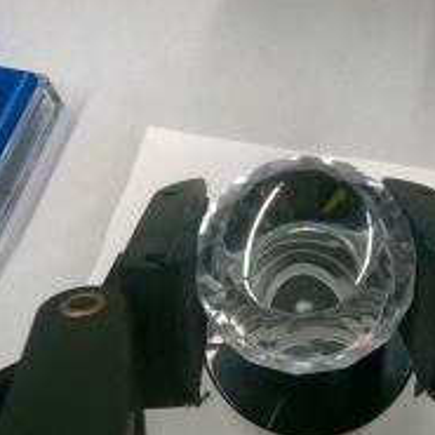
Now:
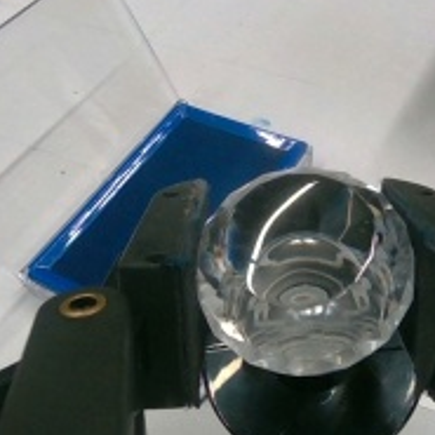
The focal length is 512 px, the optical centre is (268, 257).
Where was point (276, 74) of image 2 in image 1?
out of view
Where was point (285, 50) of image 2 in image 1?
out of view
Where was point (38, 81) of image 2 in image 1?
out of view
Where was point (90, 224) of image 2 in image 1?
out of view
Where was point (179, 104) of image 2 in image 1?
out of view
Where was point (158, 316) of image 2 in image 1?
on the gripper
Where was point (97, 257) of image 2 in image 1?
out of view
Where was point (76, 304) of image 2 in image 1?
on the gripper
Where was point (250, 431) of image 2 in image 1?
moved
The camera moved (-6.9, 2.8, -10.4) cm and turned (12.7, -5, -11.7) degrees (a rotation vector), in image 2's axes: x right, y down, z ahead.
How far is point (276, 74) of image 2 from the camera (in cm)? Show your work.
In image 1: out of view, so can't triangulate
Depth by eye: about 33.6 cm
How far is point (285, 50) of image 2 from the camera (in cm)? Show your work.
In image 1: out of view, so can't triangulate
Depth by eye: about 35.0 cm
